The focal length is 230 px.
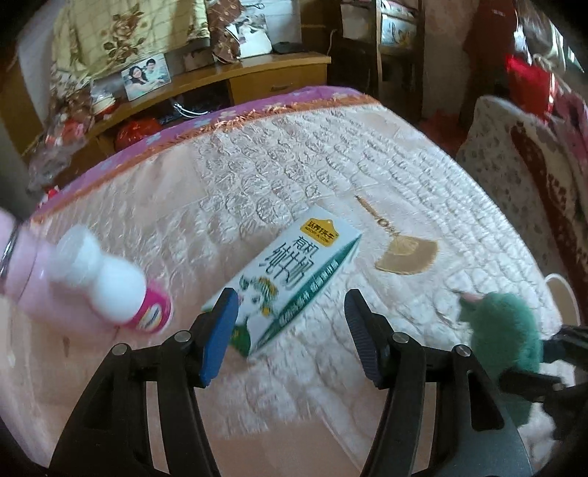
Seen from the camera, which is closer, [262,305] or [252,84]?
[262,305]

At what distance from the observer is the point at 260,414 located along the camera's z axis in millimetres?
124

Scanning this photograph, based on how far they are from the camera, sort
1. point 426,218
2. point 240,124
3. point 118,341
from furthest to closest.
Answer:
point 240,124 > point 426,218 > point 118,341

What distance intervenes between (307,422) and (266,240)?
15.8 cm

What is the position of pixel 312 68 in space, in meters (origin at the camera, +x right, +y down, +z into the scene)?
(0.114, -0.888, 0.924)

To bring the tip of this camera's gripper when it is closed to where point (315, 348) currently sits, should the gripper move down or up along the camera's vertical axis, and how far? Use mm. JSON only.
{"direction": "down", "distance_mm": 44}

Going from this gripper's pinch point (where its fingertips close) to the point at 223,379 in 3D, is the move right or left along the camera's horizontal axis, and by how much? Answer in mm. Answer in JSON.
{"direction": "left", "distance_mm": 50}

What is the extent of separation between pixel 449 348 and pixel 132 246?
33.2 cm

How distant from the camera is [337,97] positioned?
395mm

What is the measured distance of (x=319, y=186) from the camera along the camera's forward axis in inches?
9.55

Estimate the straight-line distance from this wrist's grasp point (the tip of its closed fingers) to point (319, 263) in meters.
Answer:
0.032

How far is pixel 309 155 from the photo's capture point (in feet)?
0.913

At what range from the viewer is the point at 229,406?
5.02 inches

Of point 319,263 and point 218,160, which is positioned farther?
point 218,160

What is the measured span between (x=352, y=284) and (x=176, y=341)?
142 mm

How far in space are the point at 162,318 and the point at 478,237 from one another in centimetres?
32.5

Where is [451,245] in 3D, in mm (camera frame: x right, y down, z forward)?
(166, 5, 191)

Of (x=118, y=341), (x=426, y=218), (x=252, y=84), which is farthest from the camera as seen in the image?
(x=252, y=84)

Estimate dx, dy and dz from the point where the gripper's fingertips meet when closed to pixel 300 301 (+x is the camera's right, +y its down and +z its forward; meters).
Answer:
(0.006, 0.003, 0.005)

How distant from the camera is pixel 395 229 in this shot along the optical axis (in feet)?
0.677

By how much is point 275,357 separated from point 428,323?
0.411 feet

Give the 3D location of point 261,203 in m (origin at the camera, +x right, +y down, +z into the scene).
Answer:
(-0.030, -0.038, 0.234)

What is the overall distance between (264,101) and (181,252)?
1.172 feet

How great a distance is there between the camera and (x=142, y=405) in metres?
0.047

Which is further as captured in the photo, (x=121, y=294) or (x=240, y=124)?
(x=240, y=124)

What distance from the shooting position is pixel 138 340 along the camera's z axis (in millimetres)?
154

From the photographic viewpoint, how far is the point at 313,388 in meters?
0.134
